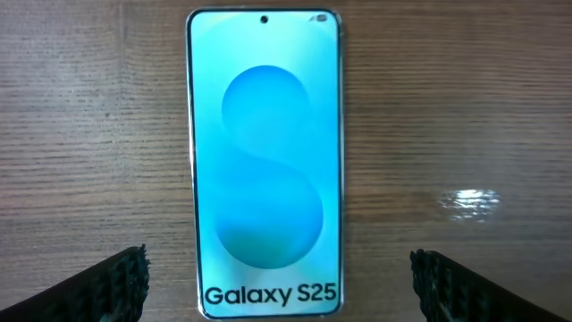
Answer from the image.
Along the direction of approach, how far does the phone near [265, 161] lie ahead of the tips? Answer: ~0.051 metres
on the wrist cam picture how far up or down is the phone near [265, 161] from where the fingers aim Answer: up: 0.013 metres
